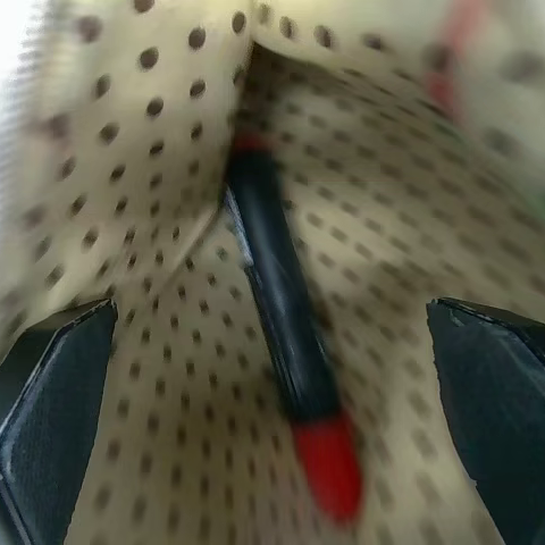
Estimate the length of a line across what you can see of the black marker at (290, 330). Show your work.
True span ≈ 1.4 cm
Edges: (266, 338), (314, 324)
Apparent span = √((314 − 266)² + (338 − 324)²) = 50 px
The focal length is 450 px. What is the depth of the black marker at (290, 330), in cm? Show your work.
Depth = focal length × true span ÷ apparent span = 450 × 1.4 ÷ 50 = 12.6 cm
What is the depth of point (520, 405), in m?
0.068
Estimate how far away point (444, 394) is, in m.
0.092
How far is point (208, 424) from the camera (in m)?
0.127
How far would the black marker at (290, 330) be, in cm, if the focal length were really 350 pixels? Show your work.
Depth = focal length × true span ÷ apparent span = 350 × 1.4 ÷ 50 = 9.8 cm
